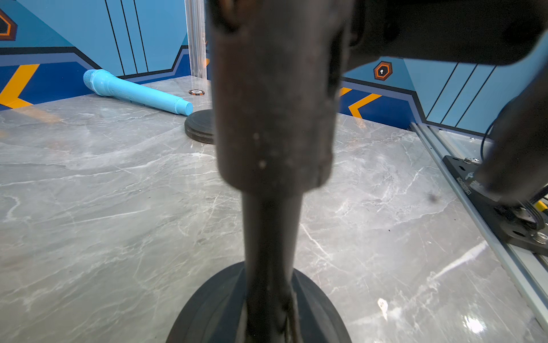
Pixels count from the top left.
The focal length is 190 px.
Distance from camera: which is greater, pixel (463, 327) or pixel (459, 93)? Answer in JSON.
Answer:
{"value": "pixel (459, 93)"}
quick check: pixel (360, 318) or pixel (46, 199) closer to cam? Answer in JSON.
Answer:
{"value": "pixel (360, 318)"}
40 centimeters: is pixel (149, 254) farther than that from the camera? Answer in JSON.
Answer:
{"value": false}
Give me the depth of pixel (479, 287). Give it in cm. No need to be exact. Answer in JSON.
Answer:
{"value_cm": 17}
Could you estimate how far pixel (432, 269) is from the camera? Give it in cm. No need to be exact. Answer in JSON.
Answer:
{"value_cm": 18}
